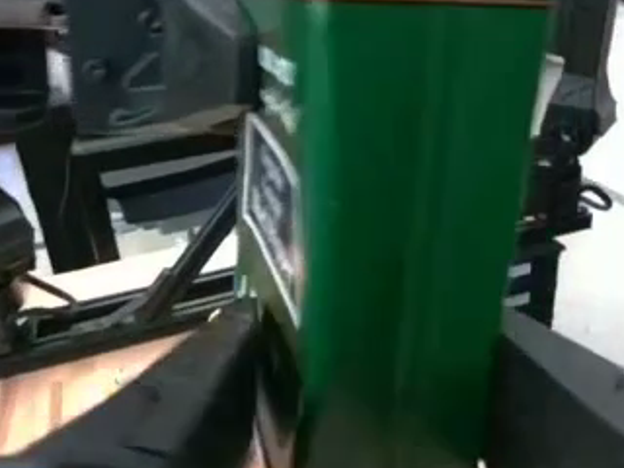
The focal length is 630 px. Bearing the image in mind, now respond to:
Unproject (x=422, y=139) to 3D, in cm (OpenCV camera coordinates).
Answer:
(1.3, -1.1, 7.3)

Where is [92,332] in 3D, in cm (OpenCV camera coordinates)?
(-20.5, 9.2, 59.0)

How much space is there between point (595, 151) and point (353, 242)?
3.496 m

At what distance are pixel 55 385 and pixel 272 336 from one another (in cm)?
52.4

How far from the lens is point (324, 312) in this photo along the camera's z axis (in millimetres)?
80

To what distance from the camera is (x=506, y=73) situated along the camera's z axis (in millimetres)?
72

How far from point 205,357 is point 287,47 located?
4.0cm

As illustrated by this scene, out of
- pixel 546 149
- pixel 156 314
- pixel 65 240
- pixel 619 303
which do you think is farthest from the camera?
pixel 619 303

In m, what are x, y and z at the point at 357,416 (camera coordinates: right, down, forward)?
(0.006, 0.024, 0.086)

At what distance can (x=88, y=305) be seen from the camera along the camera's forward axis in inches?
25.28

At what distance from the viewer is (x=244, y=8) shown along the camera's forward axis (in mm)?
103

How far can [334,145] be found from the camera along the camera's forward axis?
72mm

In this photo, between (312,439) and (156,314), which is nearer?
(312,439)

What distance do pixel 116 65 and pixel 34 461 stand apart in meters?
0.130

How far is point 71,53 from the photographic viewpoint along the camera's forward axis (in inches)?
5.81

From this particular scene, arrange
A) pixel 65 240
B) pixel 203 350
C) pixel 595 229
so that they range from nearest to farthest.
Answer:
pixel 203 350
pixel 65 240
pixel 595 229

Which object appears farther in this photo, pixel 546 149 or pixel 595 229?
pixel 595 229

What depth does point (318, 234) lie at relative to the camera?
0.077 m

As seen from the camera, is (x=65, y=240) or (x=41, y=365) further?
(x=65, y=240)

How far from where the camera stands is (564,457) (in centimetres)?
7.3

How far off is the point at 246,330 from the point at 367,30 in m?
0.045

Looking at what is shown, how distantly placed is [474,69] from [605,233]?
264.9 centimetres

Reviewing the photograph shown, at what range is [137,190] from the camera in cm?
165.3
